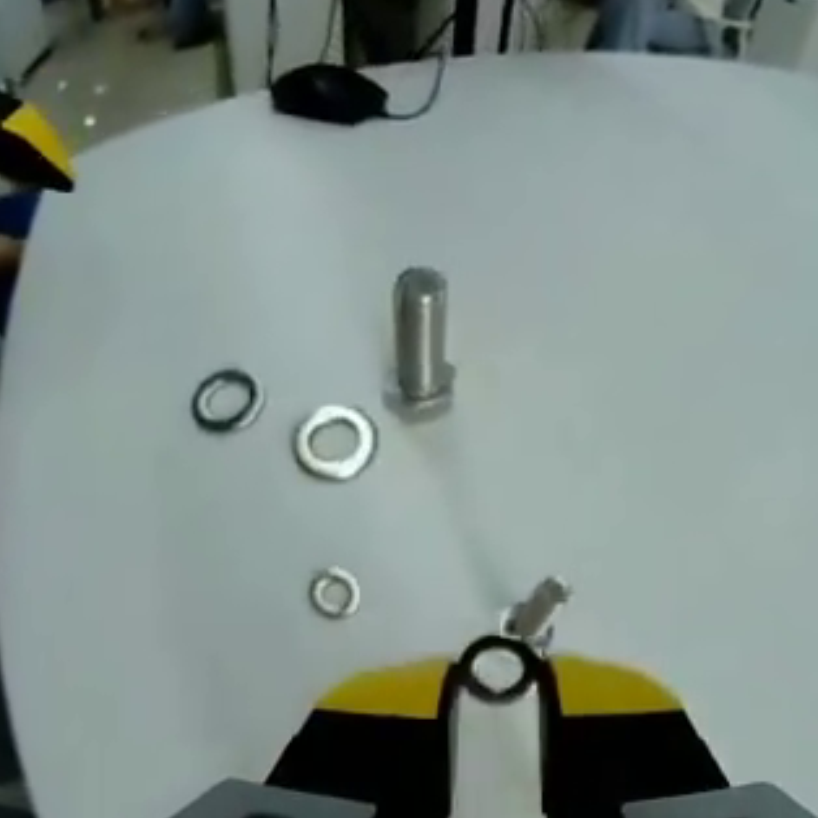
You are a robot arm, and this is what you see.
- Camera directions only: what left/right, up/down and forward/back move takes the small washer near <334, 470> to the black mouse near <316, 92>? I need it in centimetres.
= left 7.3, then up 28.7, then forward 16.1
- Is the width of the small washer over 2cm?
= yes
